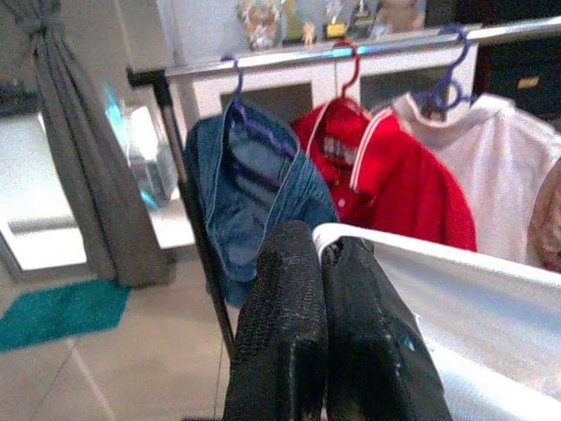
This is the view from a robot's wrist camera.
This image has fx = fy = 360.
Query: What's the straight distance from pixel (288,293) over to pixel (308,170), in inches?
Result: Looks like 16.2 inches.
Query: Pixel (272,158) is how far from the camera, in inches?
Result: Estimated at 19.6 inches.
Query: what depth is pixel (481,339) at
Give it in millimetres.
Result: 106 millimetres.
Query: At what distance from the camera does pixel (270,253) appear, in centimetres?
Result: Approximately 7.8 centimetres.
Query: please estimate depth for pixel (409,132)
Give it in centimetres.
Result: Depth: 55.1 centimetres.
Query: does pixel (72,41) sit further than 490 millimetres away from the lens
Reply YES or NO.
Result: YES
